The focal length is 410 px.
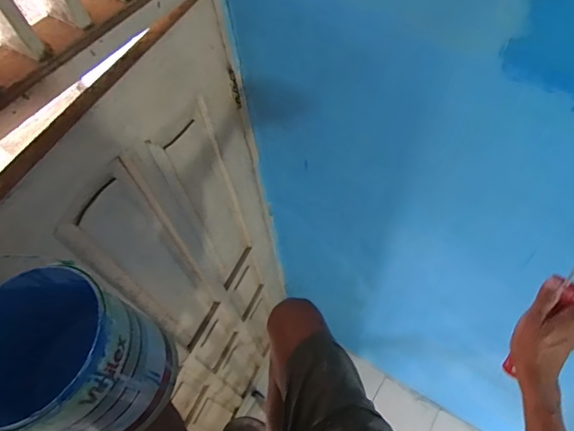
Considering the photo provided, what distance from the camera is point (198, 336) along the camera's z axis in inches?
53.77

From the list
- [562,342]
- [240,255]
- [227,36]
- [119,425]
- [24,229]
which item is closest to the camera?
[562,342]

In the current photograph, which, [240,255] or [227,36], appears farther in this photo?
[240,255]

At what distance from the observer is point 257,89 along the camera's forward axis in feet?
3.482

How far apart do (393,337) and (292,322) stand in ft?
3.934

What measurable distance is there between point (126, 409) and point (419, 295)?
3.789 feet

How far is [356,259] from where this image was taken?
4.895ft

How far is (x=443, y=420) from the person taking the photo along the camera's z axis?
6.835 feet

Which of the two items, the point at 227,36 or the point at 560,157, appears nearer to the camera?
the point at 560,157

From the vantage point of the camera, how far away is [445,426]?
6.798 ft

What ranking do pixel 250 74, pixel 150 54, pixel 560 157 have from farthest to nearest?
pixel 250 74 > pixel 560 157 > pixel 150 54

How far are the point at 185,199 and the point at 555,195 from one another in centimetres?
84.5

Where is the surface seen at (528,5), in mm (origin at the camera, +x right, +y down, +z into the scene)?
(316, -274, 523)

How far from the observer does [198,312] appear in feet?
4.291

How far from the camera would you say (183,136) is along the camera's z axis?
92.0 cm

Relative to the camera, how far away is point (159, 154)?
87.2cm

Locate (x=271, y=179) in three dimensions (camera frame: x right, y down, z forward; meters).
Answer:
(-0.044, -0.110, 1.313)

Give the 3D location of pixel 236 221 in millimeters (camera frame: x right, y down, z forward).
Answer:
(-150, 21, 1283)

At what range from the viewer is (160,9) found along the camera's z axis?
29.38 inches

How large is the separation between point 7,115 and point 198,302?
2.561ft

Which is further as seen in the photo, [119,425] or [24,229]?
[24,229]

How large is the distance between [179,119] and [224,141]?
202 millimetres

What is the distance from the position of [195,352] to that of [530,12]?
50.29 inches
